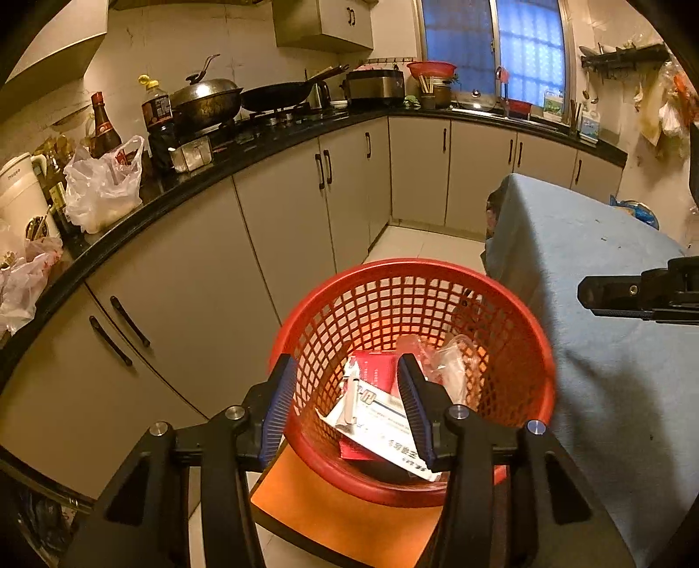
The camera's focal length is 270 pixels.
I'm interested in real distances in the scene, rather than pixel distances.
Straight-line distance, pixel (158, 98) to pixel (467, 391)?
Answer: roughly 79.8 cm
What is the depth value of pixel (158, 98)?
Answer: roughly 38.4 cm
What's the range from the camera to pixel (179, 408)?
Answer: roughly 50.9 cm
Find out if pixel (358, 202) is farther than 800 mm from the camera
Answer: yes
